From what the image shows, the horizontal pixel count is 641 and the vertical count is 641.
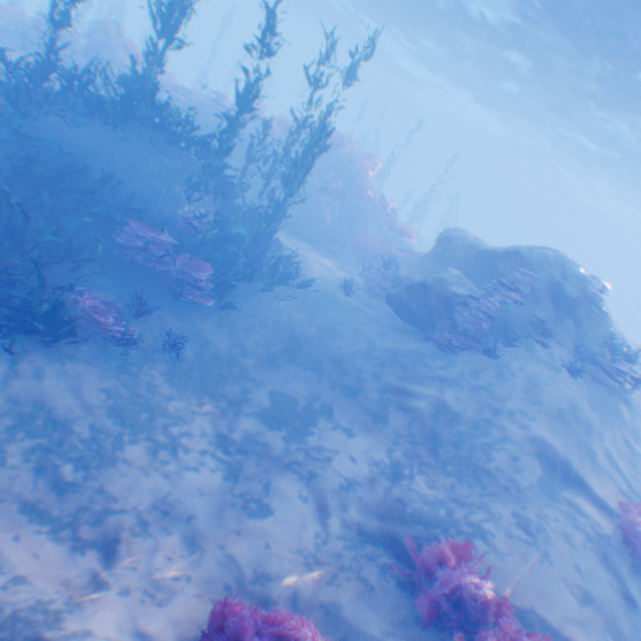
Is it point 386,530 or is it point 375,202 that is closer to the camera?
point 386,530

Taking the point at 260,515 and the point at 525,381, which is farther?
the point at 525,381

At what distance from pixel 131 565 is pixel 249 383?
13.7ft

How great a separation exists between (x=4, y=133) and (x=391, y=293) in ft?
32.8

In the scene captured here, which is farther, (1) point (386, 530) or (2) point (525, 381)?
(2) point (525, 381)

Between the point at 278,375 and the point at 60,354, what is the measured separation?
159 inches

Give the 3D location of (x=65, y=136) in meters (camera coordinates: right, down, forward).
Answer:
(-5.50, -4.06, 11.69)

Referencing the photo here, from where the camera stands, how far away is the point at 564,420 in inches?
446

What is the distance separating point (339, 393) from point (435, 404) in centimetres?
208

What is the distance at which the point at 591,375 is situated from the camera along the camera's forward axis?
13.1 m

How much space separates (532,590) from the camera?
817 centimetres

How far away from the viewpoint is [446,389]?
11.5 meters

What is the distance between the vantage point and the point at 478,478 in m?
9.74

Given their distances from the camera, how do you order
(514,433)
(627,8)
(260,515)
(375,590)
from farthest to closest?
(627,8) > (514,433) > (260,515) > (375,590)

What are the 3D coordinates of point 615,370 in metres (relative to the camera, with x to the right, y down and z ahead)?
(7.58, 1.27, 12.59)

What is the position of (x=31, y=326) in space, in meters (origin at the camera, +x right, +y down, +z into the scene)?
(-4.50, 0.07, 8.68)

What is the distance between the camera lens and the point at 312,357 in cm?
1197

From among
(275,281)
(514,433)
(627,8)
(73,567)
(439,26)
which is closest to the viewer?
(73,567)

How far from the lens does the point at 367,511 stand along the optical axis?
887 centimetres

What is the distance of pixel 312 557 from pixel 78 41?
25.2 m

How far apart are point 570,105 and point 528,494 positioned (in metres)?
26.9

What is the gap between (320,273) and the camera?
17.5 meters

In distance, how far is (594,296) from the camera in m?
14.1
